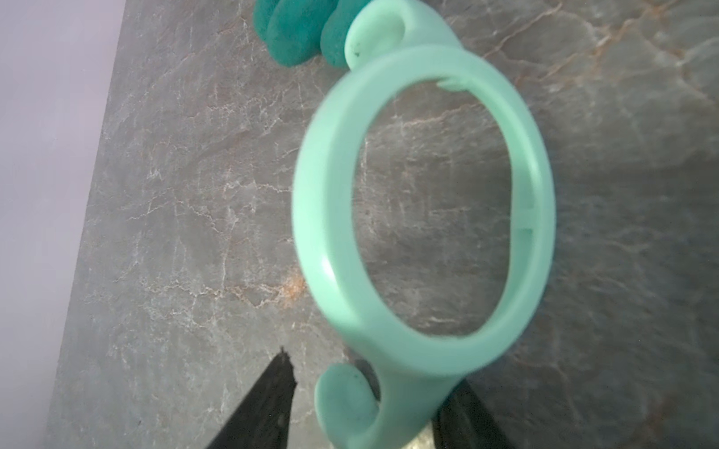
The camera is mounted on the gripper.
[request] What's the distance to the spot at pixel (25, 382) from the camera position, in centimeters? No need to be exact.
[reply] 41cm, roughly.
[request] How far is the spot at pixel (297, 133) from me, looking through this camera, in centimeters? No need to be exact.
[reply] 15cm or so.
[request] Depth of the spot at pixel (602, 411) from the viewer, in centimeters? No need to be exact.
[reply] The camera is 8cm from the spot at pixel (602, 411).
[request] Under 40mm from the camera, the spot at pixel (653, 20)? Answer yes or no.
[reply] no
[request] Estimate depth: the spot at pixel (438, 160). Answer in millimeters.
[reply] Estimated at 107mm.
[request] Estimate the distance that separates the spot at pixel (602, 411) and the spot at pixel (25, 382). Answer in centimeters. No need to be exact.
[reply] About 62cm, straight-line.
